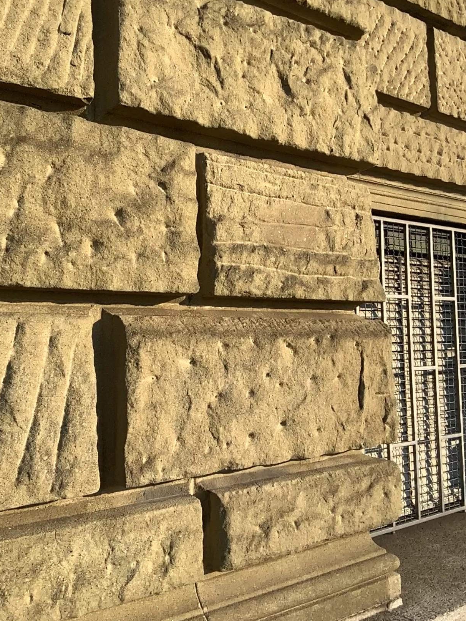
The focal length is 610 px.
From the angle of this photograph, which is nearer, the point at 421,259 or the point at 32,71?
the point at 32,71

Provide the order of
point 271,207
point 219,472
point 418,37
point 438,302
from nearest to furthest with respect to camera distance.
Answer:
point 219,472 < point 271,207 < point 418,37 < point 438,302

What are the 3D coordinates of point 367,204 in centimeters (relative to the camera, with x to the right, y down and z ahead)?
(51, -41, 234)

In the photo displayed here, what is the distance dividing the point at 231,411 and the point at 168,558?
424 mm

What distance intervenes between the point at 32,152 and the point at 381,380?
139 cm

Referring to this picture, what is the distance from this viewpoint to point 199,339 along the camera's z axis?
68.0 inches

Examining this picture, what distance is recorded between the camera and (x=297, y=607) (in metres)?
1.92

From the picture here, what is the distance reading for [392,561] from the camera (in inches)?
87.3

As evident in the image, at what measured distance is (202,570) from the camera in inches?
67.1

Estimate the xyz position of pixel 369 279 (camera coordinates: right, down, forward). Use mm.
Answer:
(492, -113, 2206)

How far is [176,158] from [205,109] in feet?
0.64

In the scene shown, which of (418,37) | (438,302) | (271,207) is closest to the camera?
(271,207)

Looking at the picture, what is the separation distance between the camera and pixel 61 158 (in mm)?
1515

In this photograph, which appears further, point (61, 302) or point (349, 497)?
point (349, 497)

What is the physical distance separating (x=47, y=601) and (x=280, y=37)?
5.84 feet

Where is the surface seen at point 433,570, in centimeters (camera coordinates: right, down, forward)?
(78, 101, 242)

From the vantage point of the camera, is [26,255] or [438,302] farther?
[438,302]

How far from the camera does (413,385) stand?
3.24 metres

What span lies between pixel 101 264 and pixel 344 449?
1050mm

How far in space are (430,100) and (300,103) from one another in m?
1.39

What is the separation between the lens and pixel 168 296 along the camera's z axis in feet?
5.68

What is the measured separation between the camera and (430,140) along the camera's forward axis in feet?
10.2

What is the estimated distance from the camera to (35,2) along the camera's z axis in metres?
1.54
